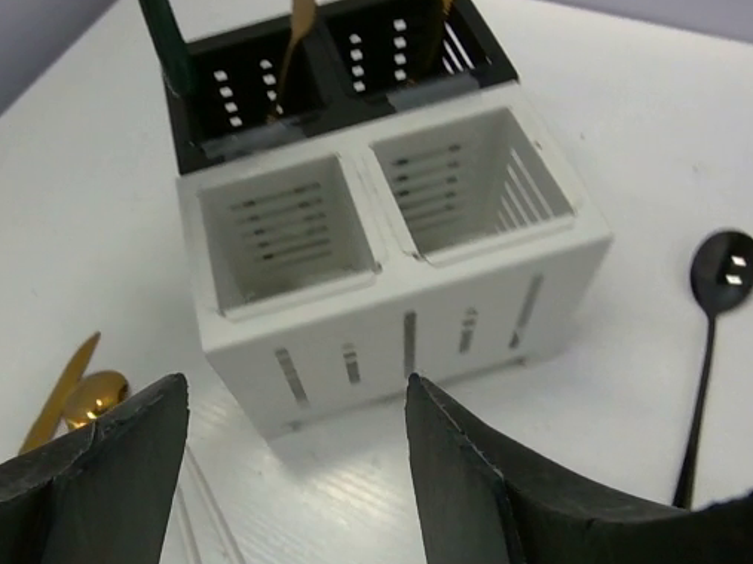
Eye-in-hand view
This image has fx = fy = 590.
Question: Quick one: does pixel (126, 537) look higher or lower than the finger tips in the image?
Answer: lower

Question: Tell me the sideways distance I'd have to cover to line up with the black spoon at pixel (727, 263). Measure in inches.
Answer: 10.2 in to the right

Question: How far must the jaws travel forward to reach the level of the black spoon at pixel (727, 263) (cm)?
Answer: about 17.6 cm

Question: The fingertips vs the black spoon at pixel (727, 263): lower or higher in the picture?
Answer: lower

